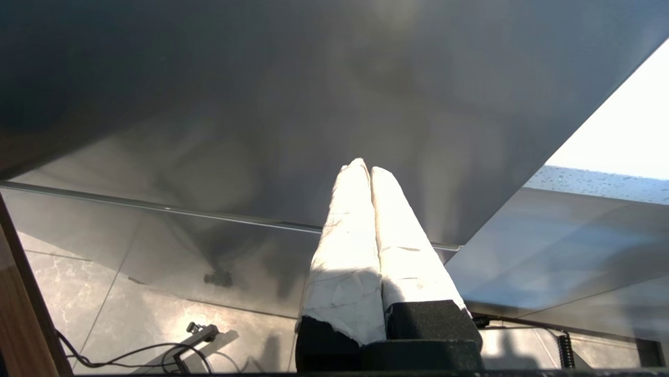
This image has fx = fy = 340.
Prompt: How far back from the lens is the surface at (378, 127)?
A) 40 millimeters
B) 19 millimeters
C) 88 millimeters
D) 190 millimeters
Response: D) 190 millimeters

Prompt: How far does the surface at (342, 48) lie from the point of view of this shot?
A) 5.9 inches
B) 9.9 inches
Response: A) 5.9 inches

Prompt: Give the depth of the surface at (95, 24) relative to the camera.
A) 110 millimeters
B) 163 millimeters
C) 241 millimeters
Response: B) 163 millimeters

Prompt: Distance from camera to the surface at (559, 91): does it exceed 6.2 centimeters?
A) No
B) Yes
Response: B) Yes

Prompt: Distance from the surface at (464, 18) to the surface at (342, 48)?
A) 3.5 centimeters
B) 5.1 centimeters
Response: B) 5.1 centimeters

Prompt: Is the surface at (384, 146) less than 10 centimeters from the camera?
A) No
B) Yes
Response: A) No

